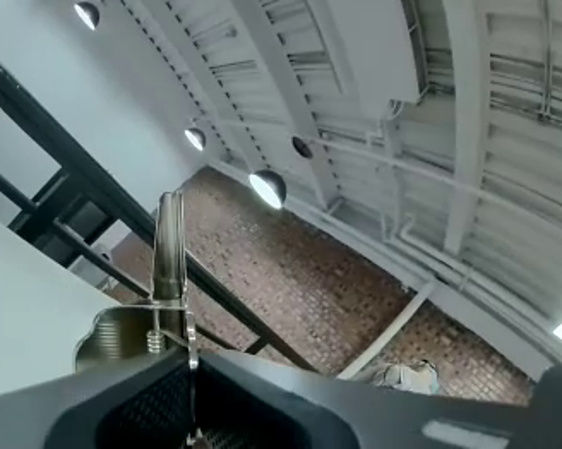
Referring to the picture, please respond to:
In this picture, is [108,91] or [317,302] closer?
[317,302]

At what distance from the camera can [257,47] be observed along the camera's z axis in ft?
7.820

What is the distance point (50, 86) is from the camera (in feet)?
11.239

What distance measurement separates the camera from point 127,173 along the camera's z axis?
5.426m

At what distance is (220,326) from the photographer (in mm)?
3576

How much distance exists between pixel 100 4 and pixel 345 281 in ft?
21.764

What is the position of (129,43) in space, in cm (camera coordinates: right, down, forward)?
(-289.5, -390.6, 414.0)

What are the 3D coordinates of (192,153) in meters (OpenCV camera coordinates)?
(-2.215, -1.884, 6.341)

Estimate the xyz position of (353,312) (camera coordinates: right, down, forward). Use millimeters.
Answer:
(902, 1041, 3163)

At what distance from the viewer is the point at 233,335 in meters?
3.428

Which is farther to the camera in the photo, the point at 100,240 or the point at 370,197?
the point at 100,240

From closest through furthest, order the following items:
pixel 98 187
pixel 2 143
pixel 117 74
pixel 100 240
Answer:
1. pixel 98 187
2. pixel 2 143
3. pixel 117 74
4. pixel 100 240

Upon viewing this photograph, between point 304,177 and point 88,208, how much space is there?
5290mm

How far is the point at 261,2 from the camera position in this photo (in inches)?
86.13

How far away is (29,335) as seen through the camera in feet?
0.859

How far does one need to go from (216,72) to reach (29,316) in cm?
465.0

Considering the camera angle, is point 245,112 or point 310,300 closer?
point 310,300

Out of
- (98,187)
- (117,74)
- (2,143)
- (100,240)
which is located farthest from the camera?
(100,240)

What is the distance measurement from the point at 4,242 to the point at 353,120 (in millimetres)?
3057

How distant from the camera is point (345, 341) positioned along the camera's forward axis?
2969mm

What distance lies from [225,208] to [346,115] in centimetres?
323.5

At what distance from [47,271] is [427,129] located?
2.694 metres

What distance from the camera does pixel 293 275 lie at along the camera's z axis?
3.784 metres
